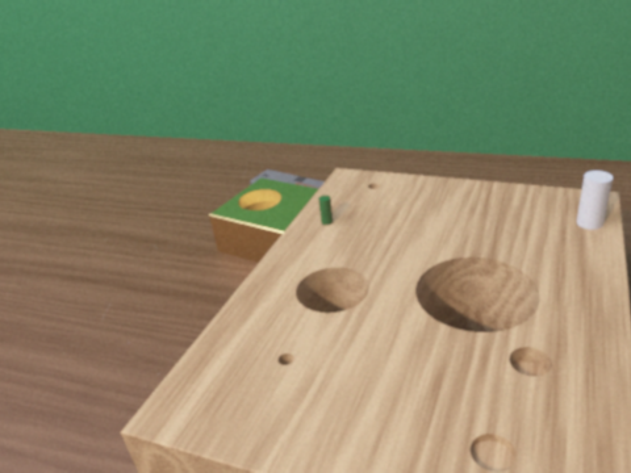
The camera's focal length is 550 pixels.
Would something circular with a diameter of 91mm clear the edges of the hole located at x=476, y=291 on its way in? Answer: No
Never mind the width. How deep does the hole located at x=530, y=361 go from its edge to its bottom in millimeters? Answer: 8mm
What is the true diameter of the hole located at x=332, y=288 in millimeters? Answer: 33mm
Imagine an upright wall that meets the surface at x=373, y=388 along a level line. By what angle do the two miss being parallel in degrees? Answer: 90°
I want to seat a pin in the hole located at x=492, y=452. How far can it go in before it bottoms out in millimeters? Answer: 4mm
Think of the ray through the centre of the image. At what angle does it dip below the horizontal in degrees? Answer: 32°
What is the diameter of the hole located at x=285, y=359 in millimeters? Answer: 6mm
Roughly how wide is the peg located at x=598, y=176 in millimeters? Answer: 12mm
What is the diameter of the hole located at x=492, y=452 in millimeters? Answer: 14mm
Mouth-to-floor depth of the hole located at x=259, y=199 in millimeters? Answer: 9mm
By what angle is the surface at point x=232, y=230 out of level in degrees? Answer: 90°
